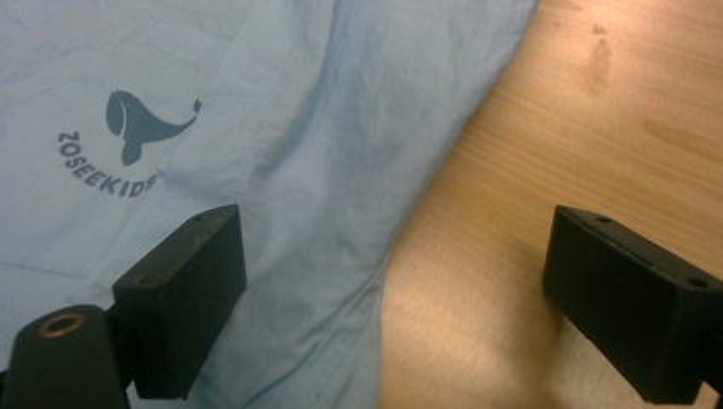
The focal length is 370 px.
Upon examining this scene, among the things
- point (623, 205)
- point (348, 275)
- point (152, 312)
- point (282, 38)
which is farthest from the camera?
point (282, 38)

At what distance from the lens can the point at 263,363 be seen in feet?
0.260

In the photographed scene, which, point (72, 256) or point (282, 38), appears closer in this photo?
point (72, 256)

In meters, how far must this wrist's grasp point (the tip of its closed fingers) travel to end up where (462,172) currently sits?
0.030

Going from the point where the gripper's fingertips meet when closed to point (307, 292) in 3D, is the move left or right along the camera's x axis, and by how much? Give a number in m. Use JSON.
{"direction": "left", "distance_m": 0.021}

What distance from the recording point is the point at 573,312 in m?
0.081

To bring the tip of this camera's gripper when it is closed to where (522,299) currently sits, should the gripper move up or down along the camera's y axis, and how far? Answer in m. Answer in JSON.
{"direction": "down", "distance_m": 0.019}

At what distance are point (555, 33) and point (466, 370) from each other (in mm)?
137

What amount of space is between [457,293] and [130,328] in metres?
0.076

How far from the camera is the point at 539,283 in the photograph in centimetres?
10.2

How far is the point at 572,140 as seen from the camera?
0.125 meters

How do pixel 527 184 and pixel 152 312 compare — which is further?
pixel 527 184

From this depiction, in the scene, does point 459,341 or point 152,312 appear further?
point 459,341

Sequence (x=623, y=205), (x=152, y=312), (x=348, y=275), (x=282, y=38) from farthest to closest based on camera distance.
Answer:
(x=282, y=38), (x=623, y=205), (x=348, y=275), (x=152, y=312)

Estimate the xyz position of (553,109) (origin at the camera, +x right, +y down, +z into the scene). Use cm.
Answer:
(6.9, -3.4, 13.1)

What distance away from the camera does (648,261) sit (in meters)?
0.064

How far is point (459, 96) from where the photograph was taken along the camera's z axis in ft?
0.357

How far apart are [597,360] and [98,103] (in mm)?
177

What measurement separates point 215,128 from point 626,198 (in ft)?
0.417

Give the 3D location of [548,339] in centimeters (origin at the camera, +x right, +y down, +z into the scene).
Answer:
(4.8, 3.5, 9.5)

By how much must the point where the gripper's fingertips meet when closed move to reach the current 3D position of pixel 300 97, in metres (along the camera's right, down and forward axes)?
(-0.028, -0.040, 0.004)

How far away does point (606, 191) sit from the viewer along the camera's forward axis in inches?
4.54

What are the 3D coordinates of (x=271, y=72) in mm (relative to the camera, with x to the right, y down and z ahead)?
(-30, -44, 124)

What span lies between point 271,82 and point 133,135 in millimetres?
48

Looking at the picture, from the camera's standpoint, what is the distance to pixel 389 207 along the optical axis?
3.78 inches

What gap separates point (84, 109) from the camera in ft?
0.433

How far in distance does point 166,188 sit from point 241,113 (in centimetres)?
3.1
